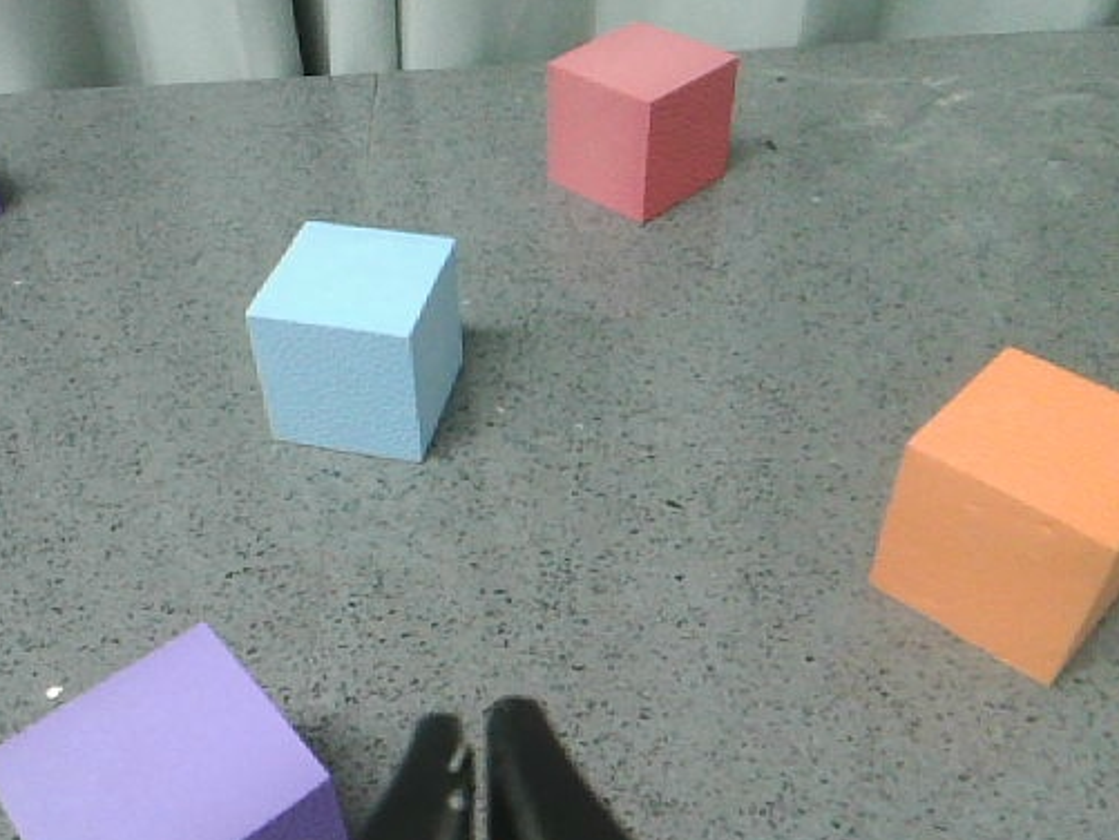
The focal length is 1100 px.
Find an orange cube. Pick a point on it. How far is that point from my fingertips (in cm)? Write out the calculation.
Where the fingertips would meet: pixel (497, 792), depth ≈ 11.7 cm
Orange cube: pixel (1035, 488), depth ≈ 29.7 cm
Ahead = object depth − fingertip depth = 29.7 − 11.7 = 18.0 cm
Right of the fingertips ≈ 14.9 cm
Down from the fingertips ≈ -3.3 cm
Straight-line distance = √(ahead² + right² + down²) = √(18.0² + 14.9² + (-3.3)²) = 23.6 cm
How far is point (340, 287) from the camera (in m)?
0.39
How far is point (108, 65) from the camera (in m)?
0.67
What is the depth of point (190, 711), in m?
0.27
